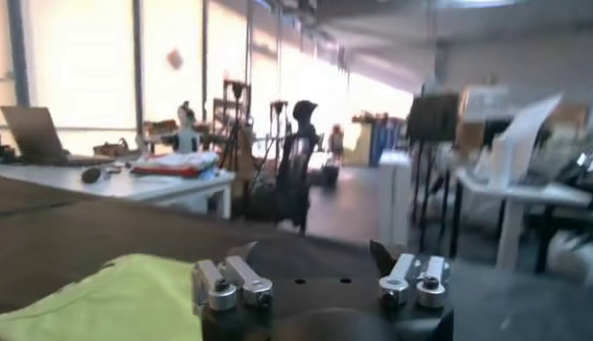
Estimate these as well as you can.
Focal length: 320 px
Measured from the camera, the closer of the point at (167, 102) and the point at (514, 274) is the point at (514, 274).
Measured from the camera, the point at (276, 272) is 0.47 metres away.
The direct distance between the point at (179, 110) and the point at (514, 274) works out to 3.06 metres.
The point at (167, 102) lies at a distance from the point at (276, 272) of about 4.69 metres.
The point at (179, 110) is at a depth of 3.07 metres.
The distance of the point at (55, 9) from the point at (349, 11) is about 5.10 metres.
